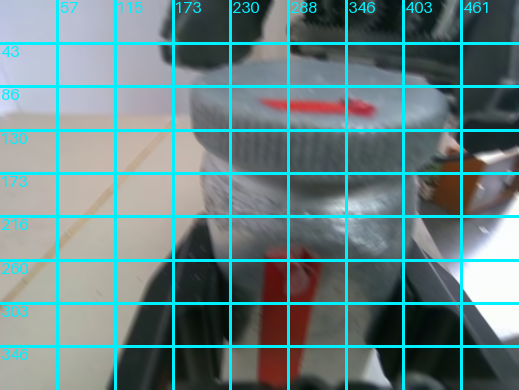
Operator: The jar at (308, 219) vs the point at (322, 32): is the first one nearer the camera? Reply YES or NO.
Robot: YES.
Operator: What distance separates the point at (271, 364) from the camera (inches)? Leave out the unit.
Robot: 2.7
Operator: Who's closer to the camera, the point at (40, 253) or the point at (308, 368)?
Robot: point at (308, 368)
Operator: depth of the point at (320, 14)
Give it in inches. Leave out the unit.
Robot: 4.3
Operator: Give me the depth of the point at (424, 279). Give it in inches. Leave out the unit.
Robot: 2.5
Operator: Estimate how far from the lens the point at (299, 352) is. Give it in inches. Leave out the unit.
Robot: 2.6
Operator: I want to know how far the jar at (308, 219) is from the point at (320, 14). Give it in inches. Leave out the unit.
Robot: 3.5
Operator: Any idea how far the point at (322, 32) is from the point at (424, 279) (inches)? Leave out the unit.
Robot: 3.5
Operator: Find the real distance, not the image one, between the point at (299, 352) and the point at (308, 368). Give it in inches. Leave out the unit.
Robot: 0.3
